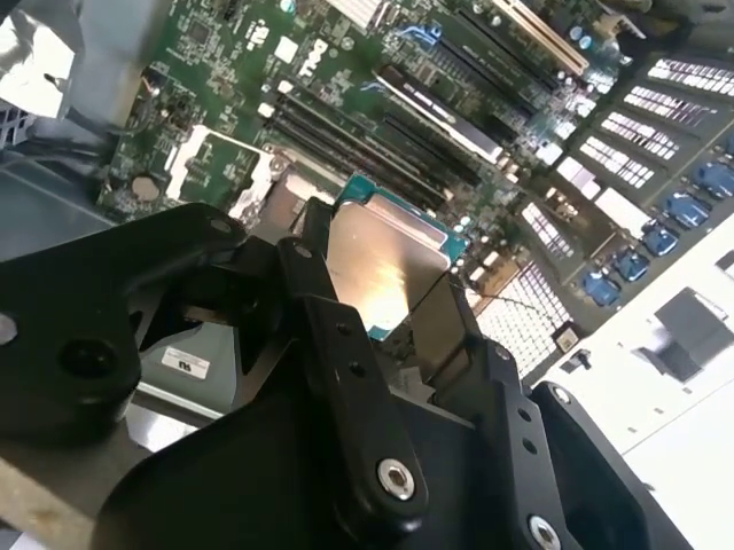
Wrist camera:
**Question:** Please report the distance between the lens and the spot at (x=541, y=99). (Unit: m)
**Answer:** 0.325 m

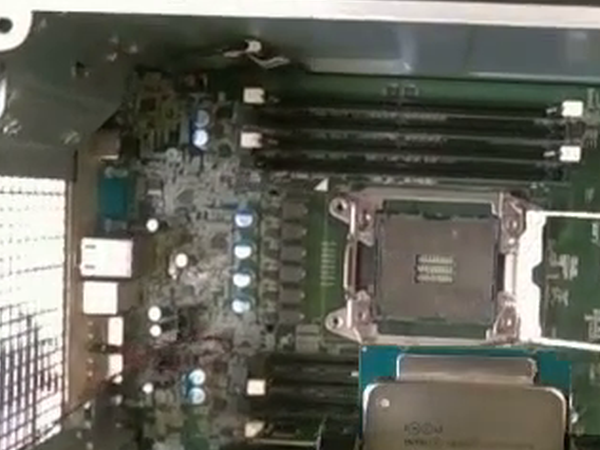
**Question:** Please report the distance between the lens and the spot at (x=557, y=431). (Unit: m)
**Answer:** 0.152 m

